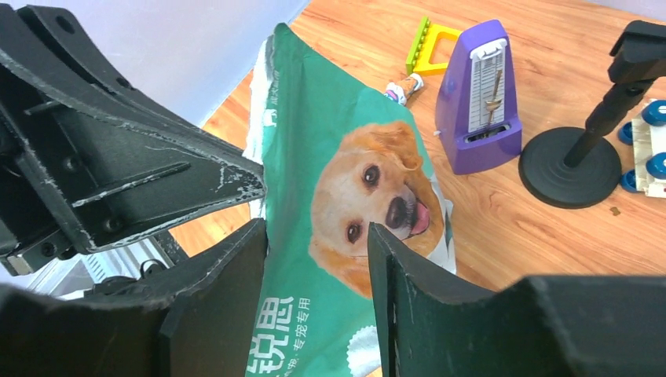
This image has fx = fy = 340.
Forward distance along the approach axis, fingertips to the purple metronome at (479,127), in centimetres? 23.9
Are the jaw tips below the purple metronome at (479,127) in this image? yes
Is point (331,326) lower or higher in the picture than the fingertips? lower
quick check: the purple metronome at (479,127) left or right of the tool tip right
